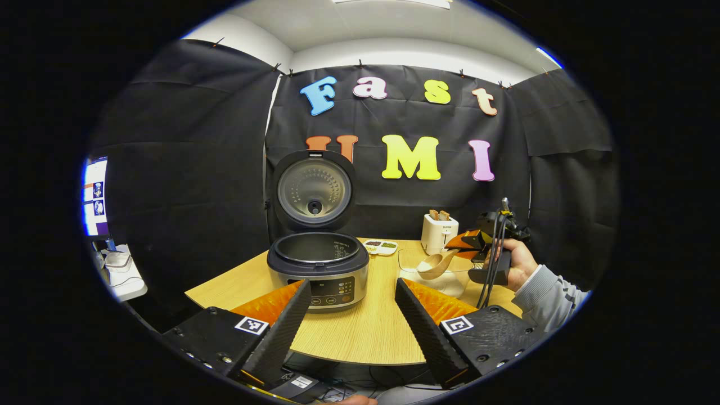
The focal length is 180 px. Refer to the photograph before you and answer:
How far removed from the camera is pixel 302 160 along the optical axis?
0.410 meters

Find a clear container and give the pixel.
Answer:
(413, 260)

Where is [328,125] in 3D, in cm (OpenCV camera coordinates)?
(-18.2, -54.0, 97.4)

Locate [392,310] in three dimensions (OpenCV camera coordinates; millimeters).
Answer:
(75, 272, 334)

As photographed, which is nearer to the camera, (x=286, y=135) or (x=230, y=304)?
(x=230, y=304)

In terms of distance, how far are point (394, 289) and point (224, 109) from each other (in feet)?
4.052

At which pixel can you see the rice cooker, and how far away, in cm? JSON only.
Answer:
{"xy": [317, 270], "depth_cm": 29.7}

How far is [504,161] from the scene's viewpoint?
30.82 inches

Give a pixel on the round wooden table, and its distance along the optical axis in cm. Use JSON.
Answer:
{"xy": [371, 332], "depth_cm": 26.3}

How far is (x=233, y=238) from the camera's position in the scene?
83.9cm

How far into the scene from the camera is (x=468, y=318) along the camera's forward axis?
63 mm

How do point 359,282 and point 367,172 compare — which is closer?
point 359,282

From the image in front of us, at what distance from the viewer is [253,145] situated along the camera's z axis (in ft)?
3.018

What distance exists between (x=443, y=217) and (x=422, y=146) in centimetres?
48.4

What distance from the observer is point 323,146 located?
98.2 cm

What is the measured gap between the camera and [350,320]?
303 mm

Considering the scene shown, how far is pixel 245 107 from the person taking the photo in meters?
0.784

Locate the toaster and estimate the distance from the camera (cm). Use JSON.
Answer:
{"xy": [439, 231], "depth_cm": 61.8}

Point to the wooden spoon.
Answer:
(437, 264)

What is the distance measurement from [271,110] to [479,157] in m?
1.393

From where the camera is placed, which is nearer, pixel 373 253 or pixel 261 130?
pixel 373 253

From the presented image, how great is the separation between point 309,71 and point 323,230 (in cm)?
131.3
